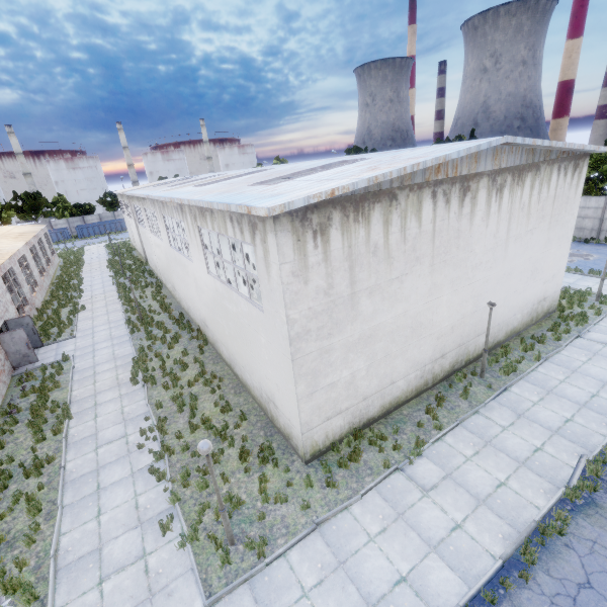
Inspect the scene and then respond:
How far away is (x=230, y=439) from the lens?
38.5 feet

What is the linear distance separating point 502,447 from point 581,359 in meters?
6.95

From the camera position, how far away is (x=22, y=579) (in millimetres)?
8004

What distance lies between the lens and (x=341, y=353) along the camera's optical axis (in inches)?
388

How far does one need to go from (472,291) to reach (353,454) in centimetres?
769

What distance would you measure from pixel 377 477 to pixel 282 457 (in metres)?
3.07

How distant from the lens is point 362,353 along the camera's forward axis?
10.4m

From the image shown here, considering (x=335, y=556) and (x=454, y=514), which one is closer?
(x=335, y=556)

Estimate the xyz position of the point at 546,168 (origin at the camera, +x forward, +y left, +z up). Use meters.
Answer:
(13.20, -9.81, 5.47)

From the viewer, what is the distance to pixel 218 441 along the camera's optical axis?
11690 mm

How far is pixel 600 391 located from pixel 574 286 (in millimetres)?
11195

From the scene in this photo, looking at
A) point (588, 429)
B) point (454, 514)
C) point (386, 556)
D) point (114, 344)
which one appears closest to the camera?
point (386, 556)

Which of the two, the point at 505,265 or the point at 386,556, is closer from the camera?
the point at 386,556

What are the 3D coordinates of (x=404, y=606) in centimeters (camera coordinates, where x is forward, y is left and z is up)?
(706, -213, -642)

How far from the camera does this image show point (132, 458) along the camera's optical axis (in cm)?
1130

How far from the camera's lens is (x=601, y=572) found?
733cm

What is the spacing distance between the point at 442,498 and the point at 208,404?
909 centimetres

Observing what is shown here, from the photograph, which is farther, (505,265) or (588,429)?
(505,265)

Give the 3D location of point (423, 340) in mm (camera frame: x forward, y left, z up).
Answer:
(11984, -4375, -1336)

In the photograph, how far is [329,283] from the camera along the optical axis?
8806 mm

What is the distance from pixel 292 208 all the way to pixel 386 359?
655cm

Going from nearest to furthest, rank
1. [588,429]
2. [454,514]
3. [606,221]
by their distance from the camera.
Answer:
[454,514]
[588,429]
[606,221]

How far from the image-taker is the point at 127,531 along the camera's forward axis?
898cm
